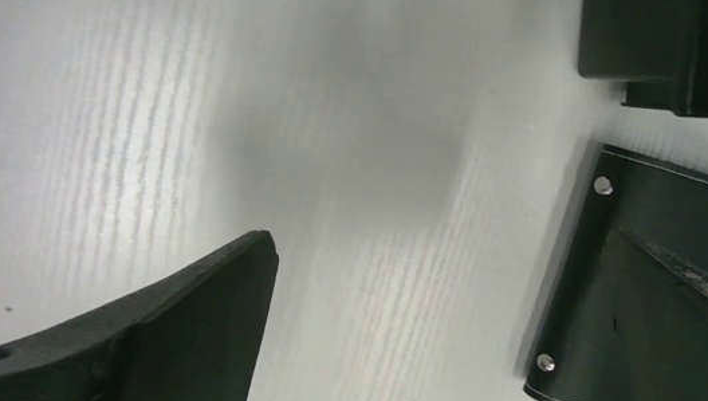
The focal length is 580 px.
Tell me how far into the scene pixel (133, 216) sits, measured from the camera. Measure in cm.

I'd say 20.2 cm.

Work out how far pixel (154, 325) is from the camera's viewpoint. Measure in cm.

Somewhere near 9.5 cm.

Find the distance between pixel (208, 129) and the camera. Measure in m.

Roughly 0.199 m from the viewpoint.

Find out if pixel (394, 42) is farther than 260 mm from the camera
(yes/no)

no

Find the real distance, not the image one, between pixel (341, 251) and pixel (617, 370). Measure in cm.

Around 12.0 cm.

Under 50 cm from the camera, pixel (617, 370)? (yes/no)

yes

